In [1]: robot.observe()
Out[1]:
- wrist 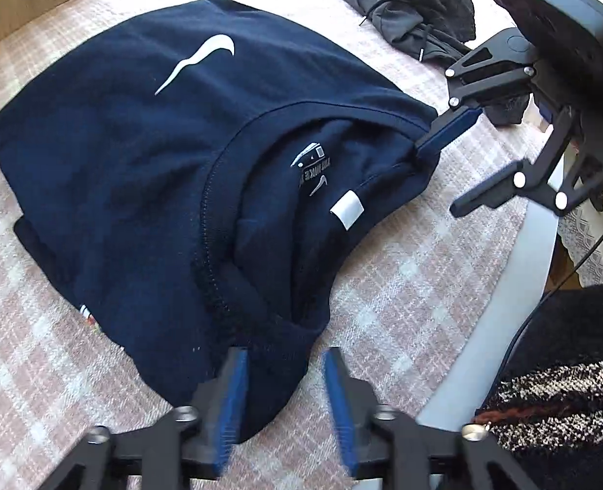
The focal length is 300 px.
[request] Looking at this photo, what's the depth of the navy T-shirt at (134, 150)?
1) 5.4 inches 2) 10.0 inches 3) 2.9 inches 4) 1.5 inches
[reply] 1
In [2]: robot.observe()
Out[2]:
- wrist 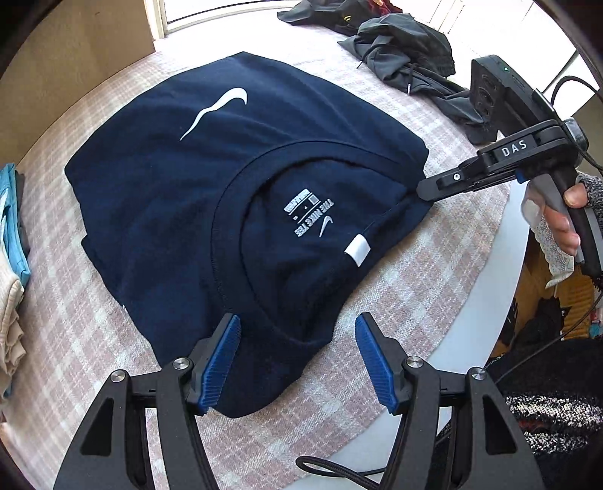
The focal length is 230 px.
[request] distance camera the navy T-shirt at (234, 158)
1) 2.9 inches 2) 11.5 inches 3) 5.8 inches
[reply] 3
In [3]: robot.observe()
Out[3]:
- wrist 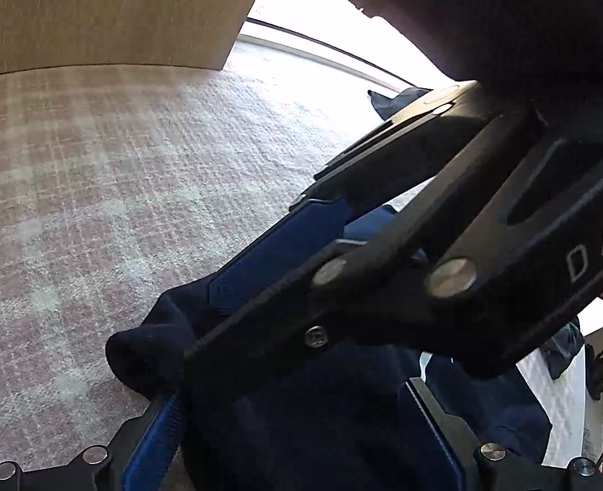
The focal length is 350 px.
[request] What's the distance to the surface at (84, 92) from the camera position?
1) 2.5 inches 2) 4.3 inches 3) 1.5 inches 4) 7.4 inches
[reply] 4
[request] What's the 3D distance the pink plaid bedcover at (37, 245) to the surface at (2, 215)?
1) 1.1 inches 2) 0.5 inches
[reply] 1
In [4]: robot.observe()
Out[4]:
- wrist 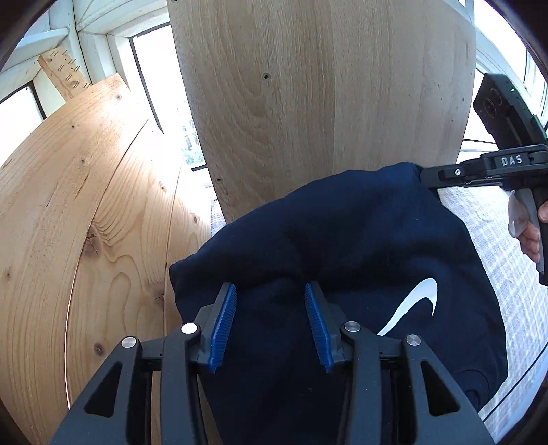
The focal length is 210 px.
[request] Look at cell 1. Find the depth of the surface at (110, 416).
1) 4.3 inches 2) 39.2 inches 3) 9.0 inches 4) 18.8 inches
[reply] 1
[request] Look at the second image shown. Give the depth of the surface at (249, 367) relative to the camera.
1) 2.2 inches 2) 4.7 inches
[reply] 2
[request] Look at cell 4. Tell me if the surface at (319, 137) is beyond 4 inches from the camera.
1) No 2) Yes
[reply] 2
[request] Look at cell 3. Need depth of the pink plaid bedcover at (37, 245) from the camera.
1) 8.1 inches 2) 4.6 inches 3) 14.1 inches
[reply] 2
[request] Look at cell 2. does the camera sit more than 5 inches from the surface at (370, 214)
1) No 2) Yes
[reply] 2
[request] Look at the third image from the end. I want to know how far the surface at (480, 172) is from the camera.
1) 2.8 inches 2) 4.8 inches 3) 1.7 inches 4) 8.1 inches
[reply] 2
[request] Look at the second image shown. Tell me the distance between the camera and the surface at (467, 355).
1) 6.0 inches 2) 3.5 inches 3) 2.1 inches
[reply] 1
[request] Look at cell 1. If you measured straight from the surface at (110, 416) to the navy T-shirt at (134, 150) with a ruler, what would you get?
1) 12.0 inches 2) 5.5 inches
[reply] 2
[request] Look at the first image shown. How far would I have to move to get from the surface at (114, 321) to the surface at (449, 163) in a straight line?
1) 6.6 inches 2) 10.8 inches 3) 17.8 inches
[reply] 2
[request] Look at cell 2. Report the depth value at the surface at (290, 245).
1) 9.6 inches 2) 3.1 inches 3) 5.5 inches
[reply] 3
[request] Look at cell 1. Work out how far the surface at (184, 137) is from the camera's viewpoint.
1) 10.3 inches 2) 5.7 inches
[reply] 2
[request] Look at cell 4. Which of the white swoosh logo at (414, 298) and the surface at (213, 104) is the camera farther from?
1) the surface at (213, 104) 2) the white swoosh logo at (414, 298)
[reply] 1
